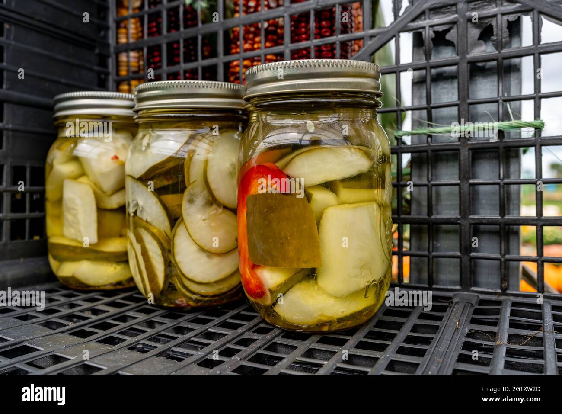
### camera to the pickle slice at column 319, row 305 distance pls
Roughly 13.6 in from the viewpoint.

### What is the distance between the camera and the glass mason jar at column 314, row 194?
Close to 13.6 in.

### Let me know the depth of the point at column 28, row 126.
19.1 in.

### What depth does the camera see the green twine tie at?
Close to 16.2 in.

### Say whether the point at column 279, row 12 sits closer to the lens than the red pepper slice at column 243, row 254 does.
no

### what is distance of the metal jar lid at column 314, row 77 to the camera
It's about 13.6 in away.

